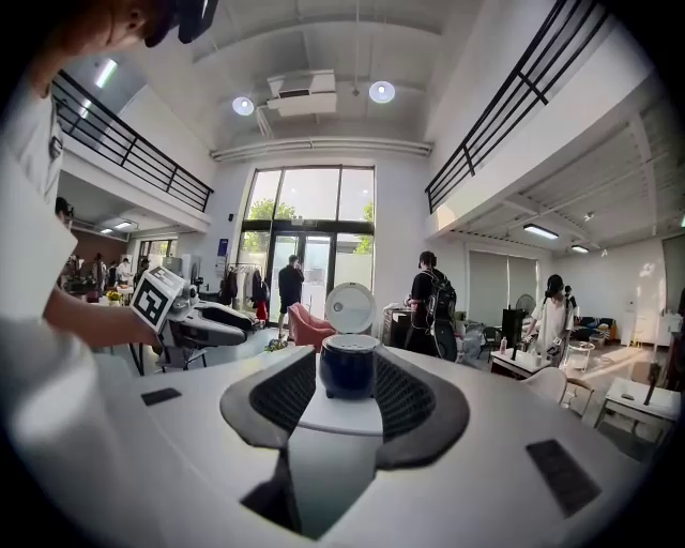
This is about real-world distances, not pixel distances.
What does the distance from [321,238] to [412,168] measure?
3.042 metres

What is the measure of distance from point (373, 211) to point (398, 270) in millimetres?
1605

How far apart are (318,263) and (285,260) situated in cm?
83.5

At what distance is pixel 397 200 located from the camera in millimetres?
3638

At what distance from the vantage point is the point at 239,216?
12.487 ft

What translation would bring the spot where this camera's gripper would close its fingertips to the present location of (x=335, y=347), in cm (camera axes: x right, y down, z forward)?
(-2.1, 25.5, 48.8)

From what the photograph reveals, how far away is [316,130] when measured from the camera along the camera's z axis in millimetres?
3682

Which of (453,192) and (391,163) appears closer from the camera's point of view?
(453,192)

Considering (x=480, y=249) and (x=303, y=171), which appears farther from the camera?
(x=303, y=171)

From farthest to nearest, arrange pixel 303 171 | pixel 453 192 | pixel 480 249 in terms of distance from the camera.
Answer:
pixel 303 171, pixel 480 249, pixel 453 192

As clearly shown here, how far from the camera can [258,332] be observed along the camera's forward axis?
330.3 centimetres

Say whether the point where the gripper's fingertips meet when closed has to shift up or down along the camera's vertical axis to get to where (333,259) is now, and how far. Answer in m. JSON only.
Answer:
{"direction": "up", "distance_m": 0.257}

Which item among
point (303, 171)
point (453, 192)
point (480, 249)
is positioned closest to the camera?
point (453, 192)

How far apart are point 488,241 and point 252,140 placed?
7167 millimetres

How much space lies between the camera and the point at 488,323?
10.604 feet

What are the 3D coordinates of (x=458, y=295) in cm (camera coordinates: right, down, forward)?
(272.9, 65.5, 332.5)

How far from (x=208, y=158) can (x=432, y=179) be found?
630.4 cm

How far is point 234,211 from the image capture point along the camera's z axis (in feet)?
12.352

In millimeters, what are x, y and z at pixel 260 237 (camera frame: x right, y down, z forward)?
(-2149, -816, 3953)

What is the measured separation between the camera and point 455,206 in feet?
7.449

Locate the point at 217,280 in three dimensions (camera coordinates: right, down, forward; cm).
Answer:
(-319.9, 32.8, 355.8)

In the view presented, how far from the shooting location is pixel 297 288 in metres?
2.995

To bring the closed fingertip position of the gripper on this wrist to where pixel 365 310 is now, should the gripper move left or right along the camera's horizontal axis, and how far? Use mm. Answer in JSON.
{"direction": "right", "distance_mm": 128}

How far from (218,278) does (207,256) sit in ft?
2.561

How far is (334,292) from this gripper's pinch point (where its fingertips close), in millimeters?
733

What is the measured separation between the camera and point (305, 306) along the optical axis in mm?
3719

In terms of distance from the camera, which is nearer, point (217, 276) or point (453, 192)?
point (453, 192)
